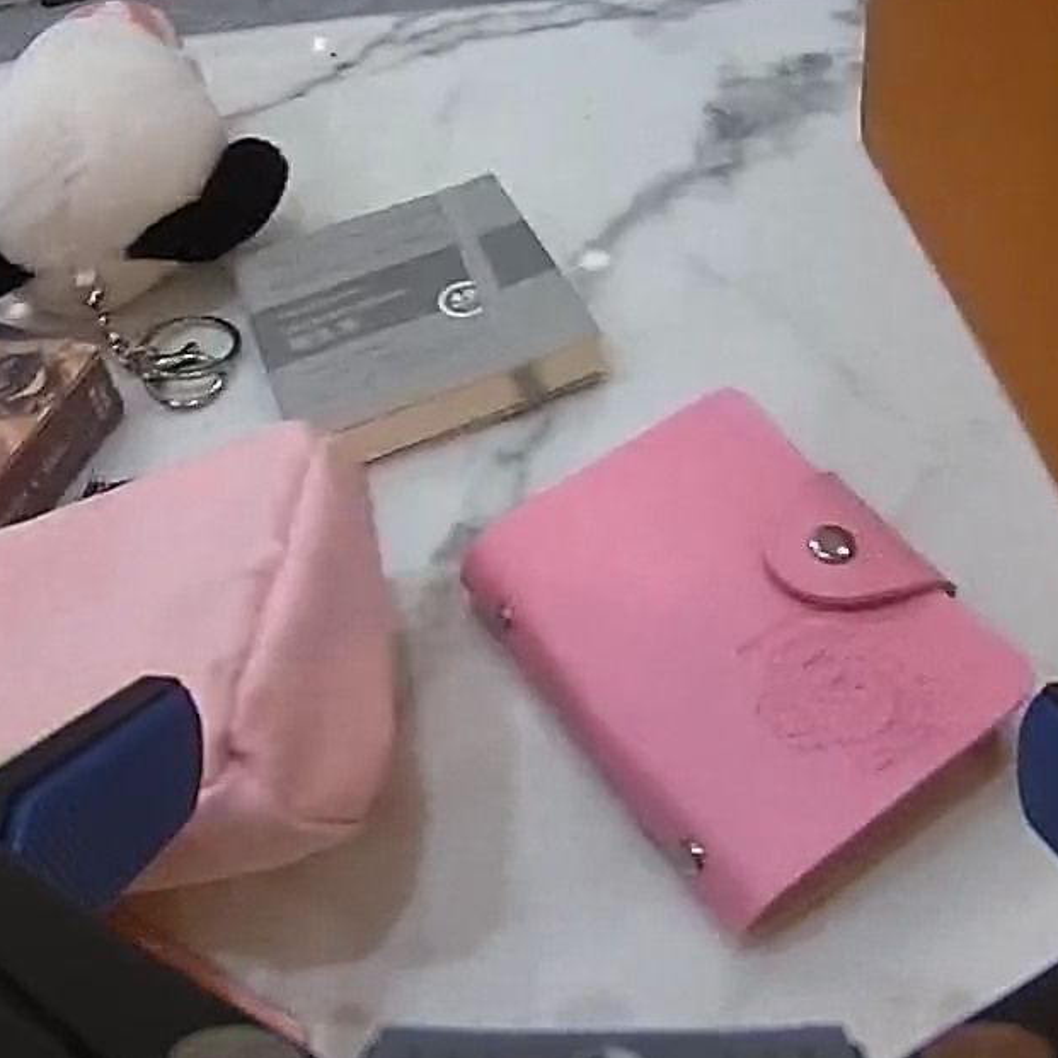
[request] Suppose the image were accidentally flipped horizontally. Would the grey notebook then show up to the right or left of the pink card wallet?
(A) right (B) left
[reply] (A)
[request] After rotating the image 180 degrees, does the grey notebook appear to the left of the pink pouch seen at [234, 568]?
(A) yes (B) no
[reply] (A)
[request] From the camera's view, the pink pouch is on which side of the pink card wallet: left or right?
(A) right (B) left
[reply] (B)
[request] Does the pink pouch fall short of being as close to the camera as the grey notebook?
(A) no (B) yes
[reply] (A)
[request] If you index the photo as a matrix with rows counted from the top, does the grey notebook sit in an earlier row than the pink pouch?
(A) yes (B) no
[reply] (A)
